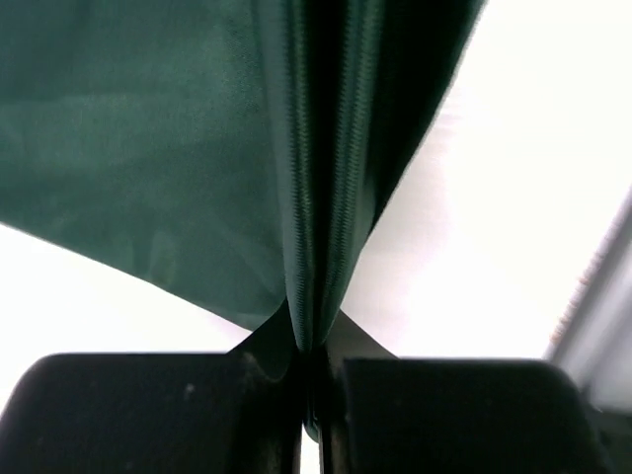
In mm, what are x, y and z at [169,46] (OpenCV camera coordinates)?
(-51, -67, 134)

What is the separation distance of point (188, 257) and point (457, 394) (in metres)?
0.162

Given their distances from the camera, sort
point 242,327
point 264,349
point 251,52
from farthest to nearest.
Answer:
point 242,327 → point 251,52 → point 264,349

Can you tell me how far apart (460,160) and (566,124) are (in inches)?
1.34

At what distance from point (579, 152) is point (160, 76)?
0.149 m

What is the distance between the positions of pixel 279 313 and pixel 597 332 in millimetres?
144

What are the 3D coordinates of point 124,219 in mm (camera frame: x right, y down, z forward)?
(-87, -9, 174)

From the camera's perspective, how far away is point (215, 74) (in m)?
0.135

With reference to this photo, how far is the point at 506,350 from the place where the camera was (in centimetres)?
17.7

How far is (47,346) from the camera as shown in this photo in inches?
9.22

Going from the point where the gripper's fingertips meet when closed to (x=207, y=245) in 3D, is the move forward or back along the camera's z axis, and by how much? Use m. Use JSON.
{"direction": "forward", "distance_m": 0.023}

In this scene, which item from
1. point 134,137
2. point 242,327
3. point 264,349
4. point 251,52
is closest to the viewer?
point 264,349

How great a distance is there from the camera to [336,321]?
3.96 inches

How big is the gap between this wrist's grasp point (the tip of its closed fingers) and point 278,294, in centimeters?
3.2

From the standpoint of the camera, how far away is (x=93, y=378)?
3.3 cm

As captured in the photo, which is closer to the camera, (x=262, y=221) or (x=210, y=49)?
(x=210, y=49)

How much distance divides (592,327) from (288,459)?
0.154 metres

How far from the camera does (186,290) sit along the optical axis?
189 mm

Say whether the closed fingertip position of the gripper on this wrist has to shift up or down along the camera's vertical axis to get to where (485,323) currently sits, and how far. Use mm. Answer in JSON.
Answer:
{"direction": "down", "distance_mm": 19}

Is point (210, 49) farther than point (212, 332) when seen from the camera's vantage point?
No

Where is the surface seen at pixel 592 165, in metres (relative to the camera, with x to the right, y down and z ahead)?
(0.094, -0.025, 0.131)

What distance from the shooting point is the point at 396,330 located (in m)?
0.182

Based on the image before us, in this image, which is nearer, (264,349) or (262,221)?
(264,349)

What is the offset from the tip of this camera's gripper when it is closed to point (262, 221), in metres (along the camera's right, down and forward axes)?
(-0.019, -0.025, 0.011)

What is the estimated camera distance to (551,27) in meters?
0.113

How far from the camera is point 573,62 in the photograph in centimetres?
11.6
